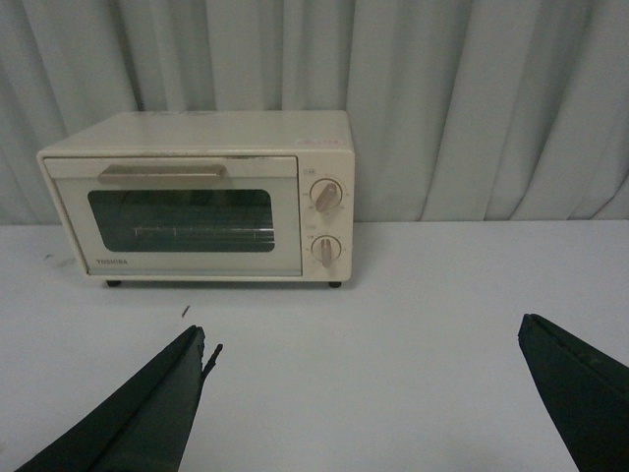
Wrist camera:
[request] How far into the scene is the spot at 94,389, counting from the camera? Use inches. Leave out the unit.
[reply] 15
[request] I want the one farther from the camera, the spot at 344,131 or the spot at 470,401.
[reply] spot at 344,131
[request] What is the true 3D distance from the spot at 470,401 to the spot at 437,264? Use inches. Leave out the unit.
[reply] 10
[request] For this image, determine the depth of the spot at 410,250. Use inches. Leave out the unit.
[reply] 25
